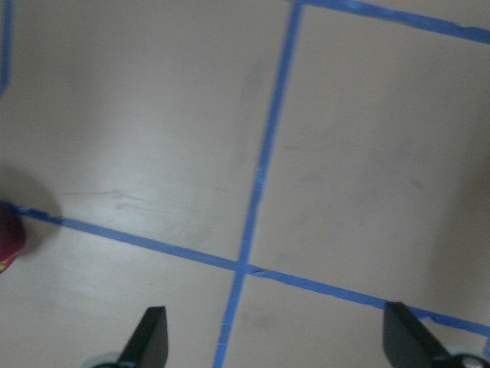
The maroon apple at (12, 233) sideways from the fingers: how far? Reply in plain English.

The lateral move that lines the hand up with the maroon apple at (12, 233) is 22.8 centimetres left.

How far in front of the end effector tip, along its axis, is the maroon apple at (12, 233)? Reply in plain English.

Along the gripper's pointing direction, the maroon apple at (12, 233) lies ahead of the fingertips by 16.7 centimetres.

